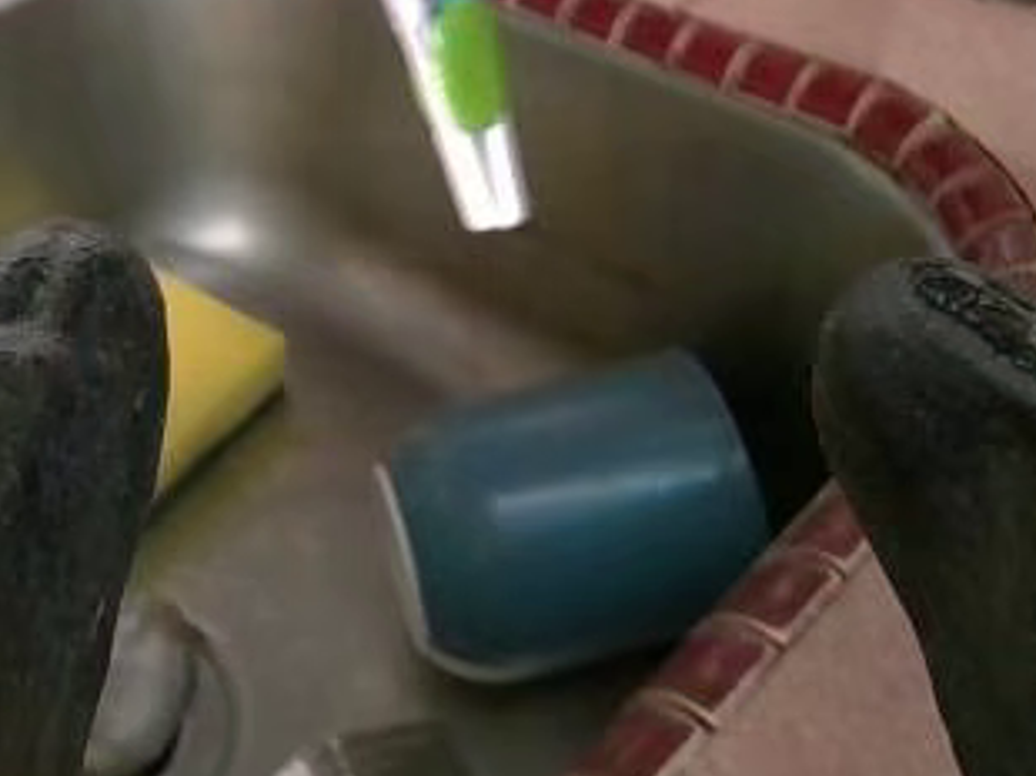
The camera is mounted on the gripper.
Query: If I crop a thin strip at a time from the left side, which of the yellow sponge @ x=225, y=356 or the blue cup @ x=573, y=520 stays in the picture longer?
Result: the blue cup
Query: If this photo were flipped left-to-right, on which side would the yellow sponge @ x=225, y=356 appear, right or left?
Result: right
